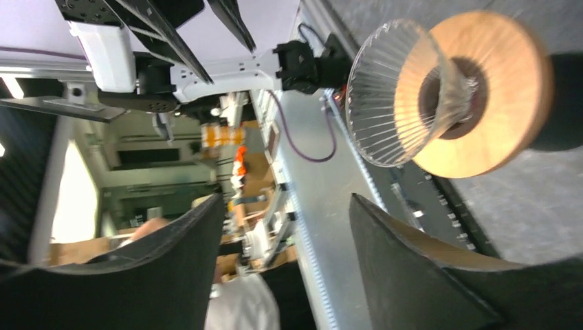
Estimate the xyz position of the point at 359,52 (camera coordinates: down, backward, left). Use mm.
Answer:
(-85, -222, -52)

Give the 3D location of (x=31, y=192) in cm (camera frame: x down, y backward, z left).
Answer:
(32.9, -355.1, 313.7)

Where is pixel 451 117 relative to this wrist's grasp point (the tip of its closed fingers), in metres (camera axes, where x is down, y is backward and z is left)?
(-0.050, -0.045, -0.108)

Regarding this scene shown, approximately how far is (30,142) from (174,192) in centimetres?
228.9

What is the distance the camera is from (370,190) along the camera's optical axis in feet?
1.836

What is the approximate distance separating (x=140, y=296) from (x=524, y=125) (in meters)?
0.213

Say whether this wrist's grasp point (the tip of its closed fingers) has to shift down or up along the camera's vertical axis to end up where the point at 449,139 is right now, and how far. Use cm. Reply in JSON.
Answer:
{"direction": "up", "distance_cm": 3.7}

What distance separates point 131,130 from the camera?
5.442 m

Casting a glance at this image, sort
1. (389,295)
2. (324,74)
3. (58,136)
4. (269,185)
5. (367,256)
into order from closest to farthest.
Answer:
(389,295)
(367,256)
(324,74)
(269,185)
(58,136)

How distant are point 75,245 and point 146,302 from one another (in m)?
4.048

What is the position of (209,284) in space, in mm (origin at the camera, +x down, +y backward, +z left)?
(48, -119, 33)

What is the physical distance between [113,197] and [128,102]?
18.147 ft

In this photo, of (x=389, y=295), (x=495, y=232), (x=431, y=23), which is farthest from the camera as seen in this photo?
(x=431, y=23)

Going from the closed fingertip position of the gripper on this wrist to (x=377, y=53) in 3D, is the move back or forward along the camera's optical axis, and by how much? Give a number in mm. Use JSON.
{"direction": "forward", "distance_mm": 77}

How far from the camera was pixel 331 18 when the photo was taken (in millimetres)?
644

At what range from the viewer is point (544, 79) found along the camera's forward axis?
16.7 centimetres

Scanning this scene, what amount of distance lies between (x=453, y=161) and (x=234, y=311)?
995mm

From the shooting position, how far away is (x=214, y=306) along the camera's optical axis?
1.031 meters

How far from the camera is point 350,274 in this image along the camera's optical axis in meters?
0.644

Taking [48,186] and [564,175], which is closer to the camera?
[564,175]

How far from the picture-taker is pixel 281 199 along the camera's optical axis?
998 millimetres

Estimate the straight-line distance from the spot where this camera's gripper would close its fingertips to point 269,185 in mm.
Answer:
3186

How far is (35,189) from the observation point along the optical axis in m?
3.627

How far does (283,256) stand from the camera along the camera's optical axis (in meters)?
1.162

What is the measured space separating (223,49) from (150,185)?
5.231 m

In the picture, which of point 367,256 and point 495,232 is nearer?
point 367,256

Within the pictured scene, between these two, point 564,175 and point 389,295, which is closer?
point 389,295
